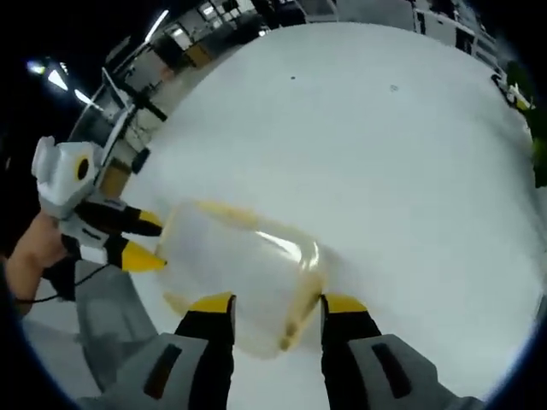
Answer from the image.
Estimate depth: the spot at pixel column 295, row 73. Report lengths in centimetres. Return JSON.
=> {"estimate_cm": 32.5}
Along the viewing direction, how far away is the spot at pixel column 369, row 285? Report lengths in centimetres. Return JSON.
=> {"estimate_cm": 15.1}
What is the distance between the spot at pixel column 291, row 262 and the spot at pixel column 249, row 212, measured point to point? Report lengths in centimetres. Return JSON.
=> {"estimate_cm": 8.7}
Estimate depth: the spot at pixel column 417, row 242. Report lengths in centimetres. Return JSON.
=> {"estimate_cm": 14.3}
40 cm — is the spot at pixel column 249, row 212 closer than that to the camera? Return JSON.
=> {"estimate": true}
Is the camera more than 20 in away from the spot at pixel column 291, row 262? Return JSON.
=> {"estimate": false}
